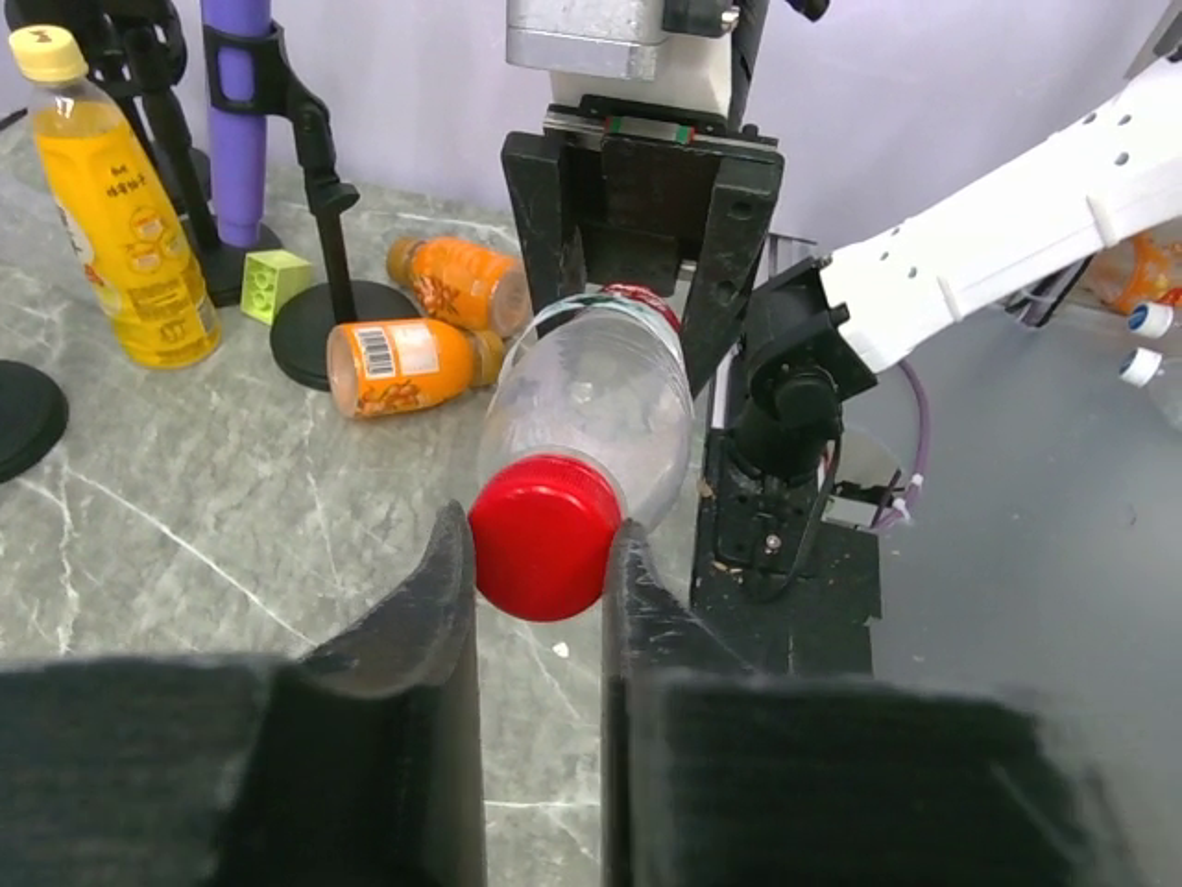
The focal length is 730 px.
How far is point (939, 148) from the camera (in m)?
0.637
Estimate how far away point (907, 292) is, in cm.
39.1
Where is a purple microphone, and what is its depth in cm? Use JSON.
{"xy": [235, 91], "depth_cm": 40.0}
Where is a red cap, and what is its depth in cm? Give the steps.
Pixel: (540, 534)
Edges: (517, 616), (563, 456)
Apparent size = √((563 − 517)² + (616 − 456)²) = 166 px
True size ≈ 3.3 cm
Distance = focal length × true size ÷ apparent size = 730 × 3.3 ÷ 166 = 14.5 cm
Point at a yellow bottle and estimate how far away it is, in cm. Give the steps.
Pixel: (108, 202)
Edges: (63, 216), (156, 173)
Apparent size = √((156 − 63)² + (216 − 173)²) = 102 px
True size ≈ 5.8 cm
Distance = focal length × true size ÷ apparent size = 730 × 5.8 ÷ 102 = 41.5 cm
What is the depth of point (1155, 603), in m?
0.499
